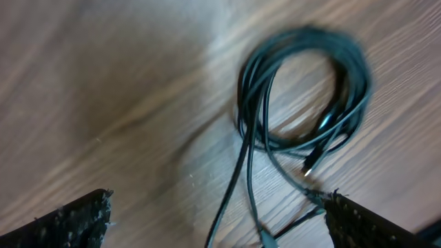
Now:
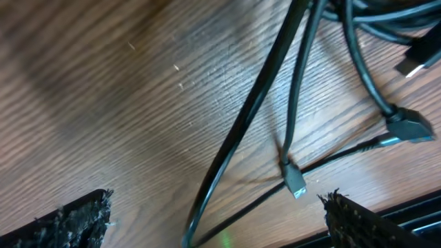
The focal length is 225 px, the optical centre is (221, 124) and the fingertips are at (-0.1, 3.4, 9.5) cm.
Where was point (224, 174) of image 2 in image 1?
[221, 242]
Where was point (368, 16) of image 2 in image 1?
[279, 149]
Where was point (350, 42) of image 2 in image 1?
[273, 161]
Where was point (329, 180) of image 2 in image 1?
[298, 244]
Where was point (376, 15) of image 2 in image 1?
[285, 148]
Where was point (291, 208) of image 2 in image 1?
out of view
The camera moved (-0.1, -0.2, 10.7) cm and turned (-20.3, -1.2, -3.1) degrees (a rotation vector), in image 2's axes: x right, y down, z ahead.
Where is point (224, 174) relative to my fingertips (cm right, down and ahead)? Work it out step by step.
Same point in image 1: (221, 242)
Lens distortion: small
Corrected for the turn = (221, 242) rotated by (20.3, 1.2, 3.1) degrees = (222, 153)
Disparity in y = 153 - 174 = -21 px
Pixels from centre = 153 - 124 = 29 px
Depth = (focal length × move down - pixels from centre × move ahead) / disparity = (225 × (-0.2) - 29 × 10.7) / (-21) = (-45 - 310.3) / (-21) = -355.3 / (-21) = 16.9 cm
Right of the camera = (x - centre x) × depth / focal length = (224 - 221) × 16.9 / 225 = 0.2 cm
Down from the camera = (y - centre y) × depth / focal length = (174 - 124) × 16.9 / 225 = 3.8 cm
Offset = (right, down, depth) - fingertips = (0.2, 3.8, 16.9) - (-0.1, 3.4, 9.5) = (0.3, 0.4, 7.4) cm
Is that point where the fingertips would close? no
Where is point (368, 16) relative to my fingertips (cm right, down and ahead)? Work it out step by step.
Same point in image 1: (279, 149)
Lens distortion: small
Corrected for the turn = (279, 149) rotated by (20.3, 1.2, 3.1) degrees = (286, 71)
Disparity in x = 286 - 368 = -82 px
Pixels from centre = 286 - 221 = 65 px
Depth = (focal length × move right - pixels from centre × move ahead) / disparity = (225 × (-0.1) - 65 × 10.7) / (-82) = (-22.5 - 695.5) / (-82) = -718 / (-82) = 8.8 cm
Right of the camera = (x - centre x) × depth / focal length = (368 - 221) × 8.8 / 225 = 5.7 cm
Down from the camera = (y - centre y) × depth / focal length = (16 - 124) × 8.8 / 225 = -4.2 cm
Offset = (right, down, depth) - fingertips = (5.7, -4.2, 8.8) - (-0.1, 3.4, 9.5) = (5.8, -7.6, -0.7) cm
Is that point where the fingertips would close? no
